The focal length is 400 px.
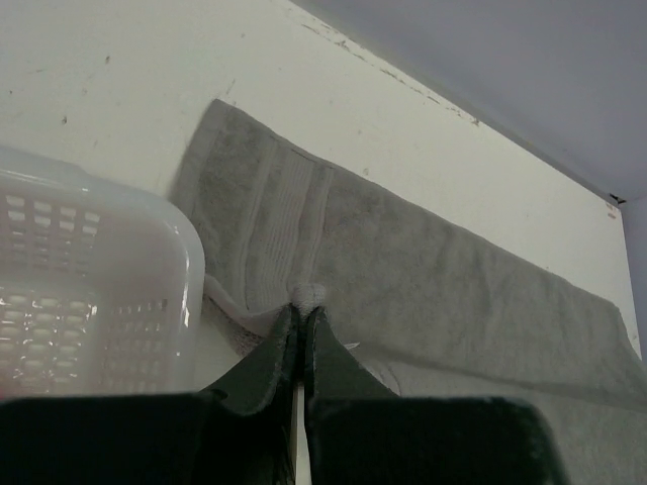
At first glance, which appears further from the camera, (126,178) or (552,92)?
(552,92)

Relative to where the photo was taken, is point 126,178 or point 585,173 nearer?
point 126,178

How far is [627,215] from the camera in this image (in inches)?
32.46

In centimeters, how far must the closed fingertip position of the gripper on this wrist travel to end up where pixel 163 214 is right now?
9.6

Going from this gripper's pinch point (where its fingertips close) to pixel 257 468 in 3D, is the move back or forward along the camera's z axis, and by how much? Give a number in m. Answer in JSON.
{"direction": "back", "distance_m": 0.092}

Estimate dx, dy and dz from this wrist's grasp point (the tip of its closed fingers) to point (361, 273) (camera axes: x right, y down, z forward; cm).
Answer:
(3.9, 0.3, 23.9)

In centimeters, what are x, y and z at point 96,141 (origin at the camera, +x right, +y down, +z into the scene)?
(-16.9, -7.5, 28.3)

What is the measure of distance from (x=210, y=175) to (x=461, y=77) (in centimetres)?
39.4

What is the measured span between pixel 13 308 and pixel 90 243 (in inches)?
3.01

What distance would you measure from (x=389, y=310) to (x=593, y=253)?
1.594ft

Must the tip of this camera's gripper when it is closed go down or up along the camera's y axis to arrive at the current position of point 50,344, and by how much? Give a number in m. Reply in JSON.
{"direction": "down", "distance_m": 0.036}

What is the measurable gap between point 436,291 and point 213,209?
0.255 m

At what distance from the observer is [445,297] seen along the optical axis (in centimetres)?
44.2

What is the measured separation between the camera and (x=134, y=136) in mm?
298

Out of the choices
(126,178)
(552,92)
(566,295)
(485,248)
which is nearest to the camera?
(126,178)

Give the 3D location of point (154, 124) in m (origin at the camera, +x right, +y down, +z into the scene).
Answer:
(-0.139, -0.095, 0.309)

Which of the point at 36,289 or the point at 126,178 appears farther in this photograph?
the point at 126,178

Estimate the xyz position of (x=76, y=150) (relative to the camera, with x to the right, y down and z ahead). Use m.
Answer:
(-0.179, -0.067, 0.274)

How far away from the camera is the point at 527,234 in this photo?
569mm

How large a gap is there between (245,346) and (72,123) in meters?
0.205

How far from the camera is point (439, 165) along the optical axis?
19.35 inches

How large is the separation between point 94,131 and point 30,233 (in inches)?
4.64

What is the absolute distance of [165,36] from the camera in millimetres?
330

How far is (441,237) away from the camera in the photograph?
462 millimetres

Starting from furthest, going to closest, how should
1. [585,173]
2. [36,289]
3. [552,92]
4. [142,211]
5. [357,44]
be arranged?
[585,173], [552,92], [357,44], [36,289], [142,211]

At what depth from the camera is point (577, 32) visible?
456mm

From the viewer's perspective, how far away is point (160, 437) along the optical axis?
31 millimetres
